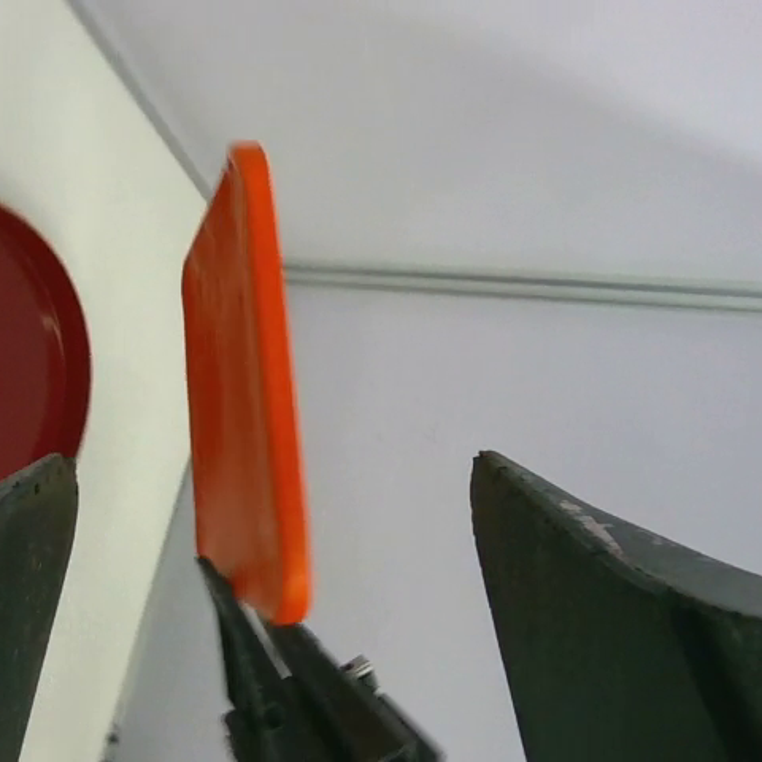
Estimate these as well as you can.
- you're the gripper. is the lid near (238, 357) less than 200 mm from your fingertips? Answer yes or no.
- yes
